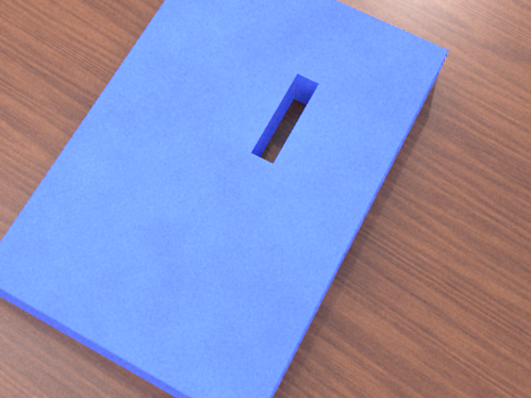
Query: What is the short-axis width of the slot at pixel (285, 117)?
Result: 1 centimeter.
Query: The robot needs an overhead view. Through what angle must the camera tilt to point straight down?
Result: 21 degrees.
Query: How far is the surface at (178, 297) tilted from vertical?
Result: 90 degrees.
